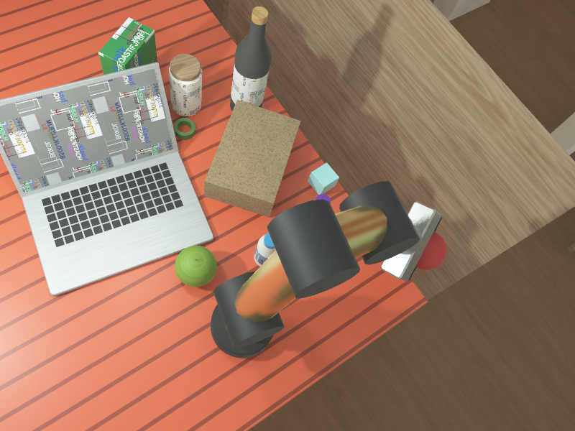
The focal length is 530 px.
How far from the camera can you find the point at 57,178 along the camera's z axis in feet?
3.60

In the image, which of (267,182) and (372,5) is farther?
(372,5)

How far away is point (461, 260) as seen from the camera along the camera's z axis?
152.0 cm

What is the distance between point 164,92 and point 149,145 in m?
0.12

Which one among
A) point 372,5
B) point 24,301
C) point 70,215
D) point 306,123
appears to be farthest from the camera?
point 306,123

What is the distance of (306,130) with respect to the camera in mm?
1942

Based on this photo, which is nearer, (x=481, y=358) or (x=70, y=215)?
(x=70, y=215)

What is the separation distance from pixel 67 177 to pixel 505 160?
953 mm

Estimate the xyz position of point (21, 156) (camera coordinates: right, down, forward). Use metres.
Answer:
(-0.519, -0.114, 1.041)

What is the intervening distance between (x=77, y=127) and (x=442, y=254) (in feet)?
2.50

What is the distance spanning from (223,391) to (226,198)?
394mm

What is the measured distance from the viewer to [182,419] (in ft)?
3.21

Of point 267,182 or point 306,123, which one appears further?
point 306,123

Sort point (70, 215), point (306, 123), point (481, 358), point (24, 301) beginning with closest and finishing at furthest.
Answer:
point (24, 301)
point (70, 215)
point (306, 123)
point (481, 358)

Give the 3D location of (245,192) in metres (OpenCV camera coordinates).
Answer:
(-0.087, -0.047, 1.102)

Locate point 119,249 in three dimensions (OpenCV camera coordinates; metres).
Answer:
(-0.339, 0.069, 1.075)

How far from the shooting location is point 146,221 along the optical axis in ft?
3.63

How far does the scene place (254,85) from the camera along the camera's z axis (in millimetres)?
1147

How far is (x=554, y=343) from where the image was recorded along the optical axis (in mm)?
2121

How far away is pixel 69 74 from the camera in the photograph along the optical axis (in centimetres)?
123.4

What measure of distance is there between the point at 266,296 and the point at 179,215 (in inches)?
15.51

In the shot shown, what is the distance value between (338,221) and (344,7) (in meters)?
0.88

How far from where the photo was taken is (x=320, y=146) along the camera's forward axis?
1.91m
